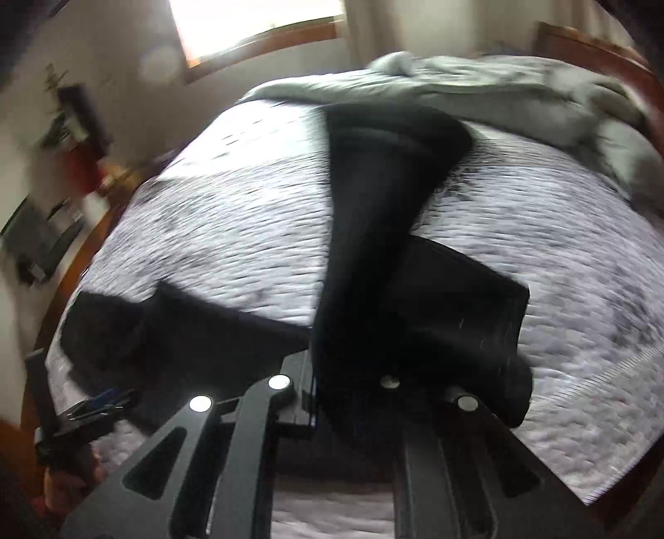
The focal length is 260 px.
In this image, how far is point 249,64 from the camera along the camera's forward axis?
1476 millimetres

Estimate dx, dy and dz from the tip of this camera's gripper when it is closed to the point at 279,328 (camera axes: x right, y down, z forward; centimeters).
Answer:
(-6.5, 2.7, 15.9)

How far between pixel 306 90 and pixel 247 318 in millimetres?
1205

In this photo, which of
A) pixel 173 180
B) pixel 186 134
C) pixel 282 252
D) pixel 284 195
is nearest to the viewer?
pixel 282 252

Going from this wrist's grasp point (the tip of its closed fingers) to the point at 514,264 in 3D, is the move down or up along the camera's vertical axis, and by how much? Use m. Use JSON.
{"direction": "up", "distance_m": 0.050}

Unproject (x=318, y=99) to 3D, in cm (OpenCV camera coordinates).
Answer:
(-7.3, -84.2, 101.7)

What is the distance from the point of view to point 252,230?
44.0 cm

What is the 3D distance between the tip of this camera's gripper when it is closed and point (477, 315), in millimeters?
84

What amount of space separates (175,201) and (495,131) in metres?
0.984

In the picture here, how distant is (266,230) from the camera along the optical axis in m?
0.431

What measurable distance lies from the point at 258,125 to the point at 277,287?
3.000 ft

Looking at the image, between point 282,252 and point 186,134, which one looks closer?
point 282,252

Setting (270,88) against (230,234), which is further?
(270,88)

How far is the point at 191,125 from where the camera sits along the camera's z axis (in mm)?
1813

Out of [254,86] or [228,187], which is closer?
[228,187]

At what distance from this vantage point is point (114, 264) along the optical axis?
1.579 ft

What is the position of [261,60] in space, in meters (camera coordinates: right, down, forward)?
(-0.586, -1.735, 1.459)

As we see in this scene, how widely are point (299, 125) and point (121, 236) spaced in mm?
717

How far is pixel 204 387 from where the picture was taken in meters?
0.240

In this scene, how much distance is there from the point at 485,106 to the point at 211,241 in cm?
89.0

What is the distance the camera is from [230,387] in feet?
0.776

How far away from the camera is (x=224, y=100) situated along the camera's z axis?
5.543 ft

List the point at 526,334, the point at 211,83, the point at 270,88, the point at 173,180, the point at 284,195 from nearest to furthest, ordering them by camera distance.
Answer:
the point at 526,334 → the point at 284,195 → the point at 173,180 → the point at 270,88 → the point at 211,83

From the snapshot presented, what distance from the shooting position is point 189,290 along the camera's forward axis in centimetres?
37.4

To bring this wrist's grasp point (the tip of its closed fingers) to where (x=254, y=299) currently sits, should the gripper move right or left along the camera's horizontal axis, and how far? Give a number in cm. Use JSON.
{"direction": "left", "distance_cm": 10.9}

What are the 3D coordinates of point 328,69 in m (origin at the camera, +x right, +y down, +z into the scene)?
(-0.041, -1.603, 1.526)

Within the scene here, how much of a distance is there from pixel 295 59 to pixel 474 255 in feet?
6.862
